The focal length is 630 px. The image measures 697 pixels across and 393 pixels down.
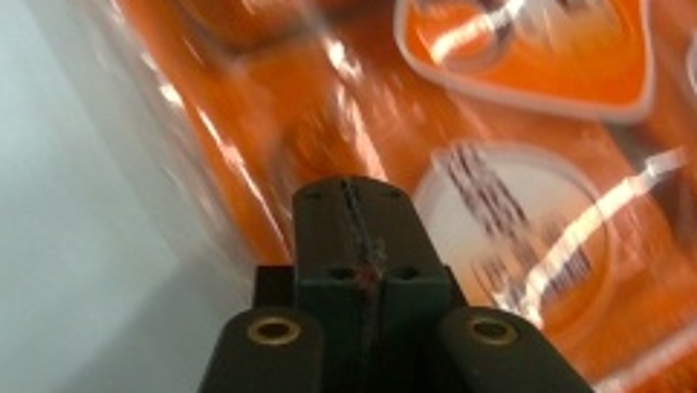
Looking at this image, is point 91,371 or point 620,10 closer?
point 91,371

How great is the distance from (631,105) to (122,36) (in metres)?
0.09

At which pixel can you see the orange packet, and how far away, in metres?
[545,82], 0.117 metres

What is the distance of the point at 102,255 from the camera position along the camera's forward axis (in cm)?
11.6

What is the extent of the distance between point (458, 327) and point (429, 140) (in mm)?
39

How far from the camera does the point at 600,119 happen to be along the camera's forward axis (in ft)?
0.38

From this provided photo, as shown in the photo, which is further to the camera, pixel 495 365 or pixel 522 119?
pixel 522 119

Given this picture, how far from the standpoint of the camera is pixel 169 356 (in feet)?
0.37

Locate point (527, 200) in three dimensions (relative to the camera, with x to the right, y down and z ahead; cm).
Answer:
(2.8, 0.1, 10.4)

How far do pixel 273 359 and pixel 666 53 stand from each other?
10.7cm

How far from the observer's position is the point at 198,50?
0.343 ft

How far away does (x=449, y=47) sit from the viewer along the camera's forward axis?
0.11m

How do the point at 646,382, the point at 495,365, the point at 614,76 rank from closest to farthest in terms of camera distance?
the point at 495,365 < the point at 646,382 < the point at 614,76

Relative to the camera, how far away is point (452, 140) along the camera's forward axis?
0.10 meters

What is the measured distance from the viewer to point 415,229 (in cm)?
8.6

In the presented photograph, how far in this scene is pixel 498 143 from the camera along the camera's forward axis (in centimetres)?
10.7

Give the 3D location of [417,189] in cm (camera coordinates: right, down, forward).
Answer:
(1.1, -0.1, 10.1)
